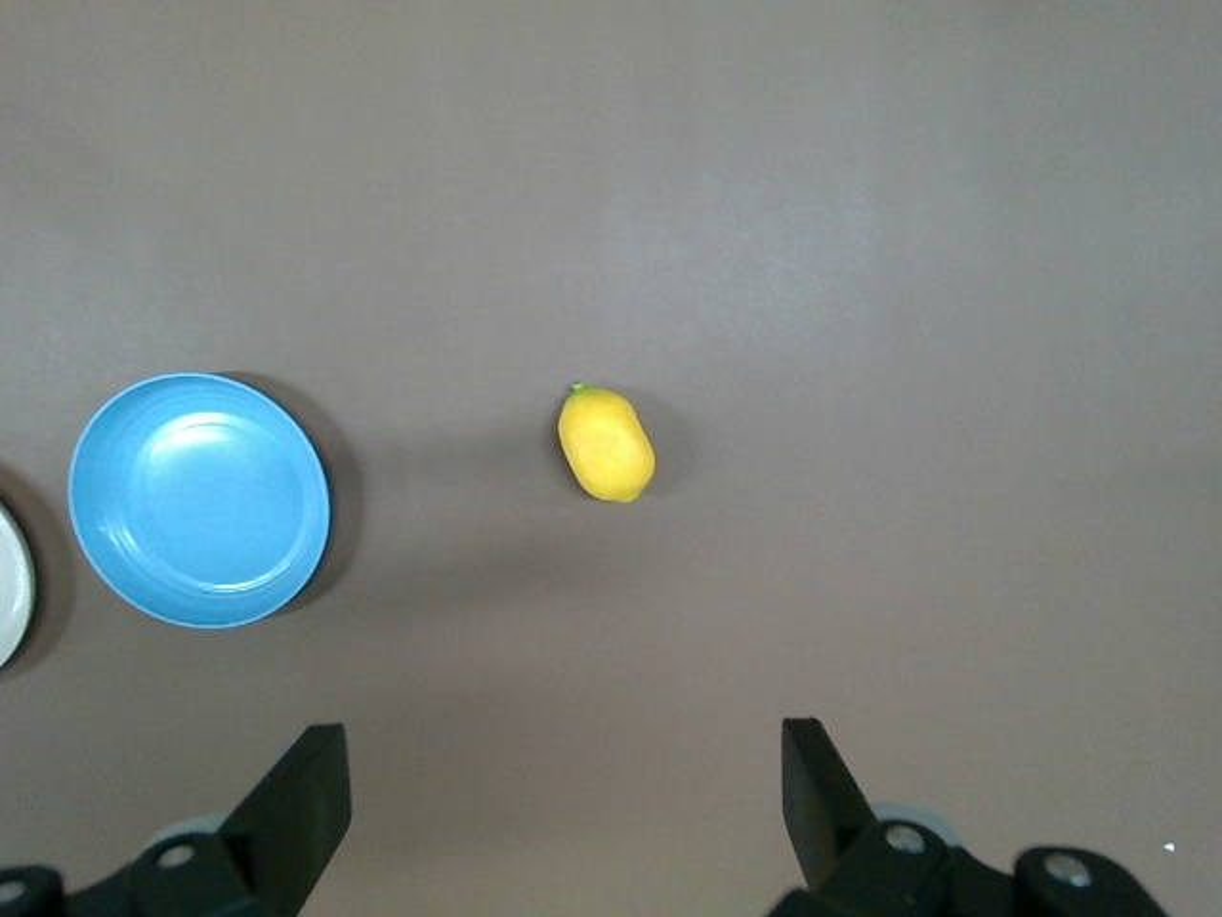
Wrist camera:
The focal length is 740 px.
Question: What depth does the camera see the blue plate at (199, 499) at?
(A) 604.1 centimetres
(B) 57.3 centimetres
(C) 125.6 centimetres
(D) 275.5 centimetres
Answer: B

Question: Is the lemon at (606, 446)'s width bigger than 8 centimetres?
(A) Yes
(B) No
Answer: B

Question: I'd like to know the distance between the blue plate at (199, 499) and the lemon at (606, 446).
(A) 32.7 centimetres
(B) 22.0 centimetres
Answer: A

